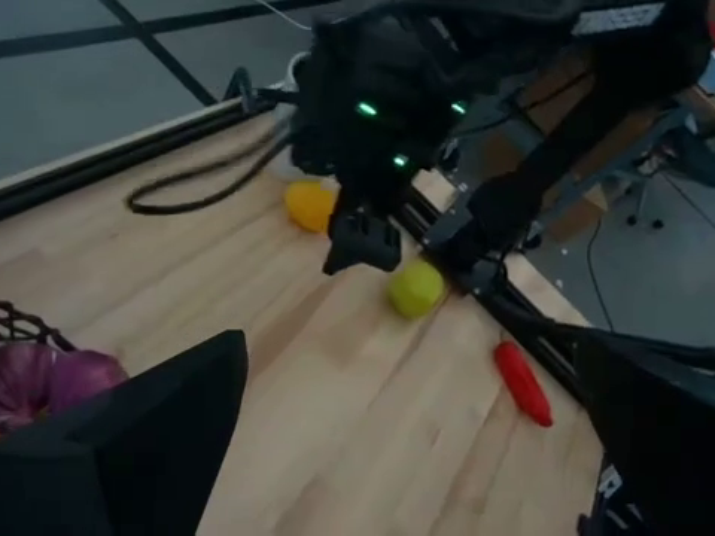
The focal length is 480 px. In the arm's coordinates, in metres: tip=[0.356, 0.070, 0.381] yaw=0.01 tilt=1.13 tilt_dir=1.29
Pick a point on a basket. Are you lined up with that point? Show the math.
Basket: pixel (18, 326)
Going straight down, the gripper lands: below the image
Gap right in the image: about -0.131 m
Gap up in the image: about 0.140 m
Image right, in the arm's axes = (cos(yaw), sin(yaw)) = (cos(0.01), sin(0.01)) = (1.000, 0.010)
Image up, in the arm's axes = (-sin(yaw), cos(yaw)) = (-0.010, 1.000)
Move = gap right * image right + gap up * image up = -0.131 * (1.000, 0.010) + 0.140 * (-0.010, 1.000) = (-0.132, 0.139) m
Goal = tip + move = (0.356, 0.070) + (-0.132, 0.139) = (0.224, 0.209) m
Length of the move = sqrt((-0.132)^2 + 0.139^2) = 0.192 m
Lined up (within 0.02 m)? 0.192 >= 0.02, so no
